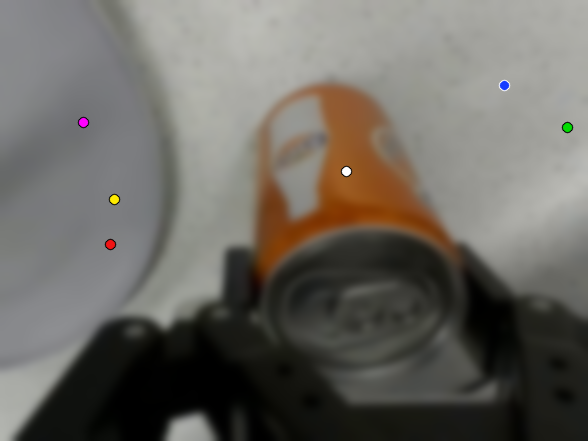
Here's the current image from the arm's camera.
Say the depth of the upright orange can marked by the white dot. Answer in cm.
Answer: 16.0
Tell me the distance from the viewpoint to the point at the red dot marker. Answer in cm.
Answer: 26.0
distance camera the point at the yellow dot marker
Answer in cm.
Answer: 24.6
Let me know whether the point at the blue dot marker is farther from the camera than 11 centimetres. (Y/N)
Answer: Y
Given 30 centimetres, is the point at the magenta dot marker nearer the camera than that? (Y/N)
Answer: Y
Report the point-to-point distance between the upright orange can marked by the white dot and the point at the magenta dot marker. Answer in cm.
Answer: 12.7
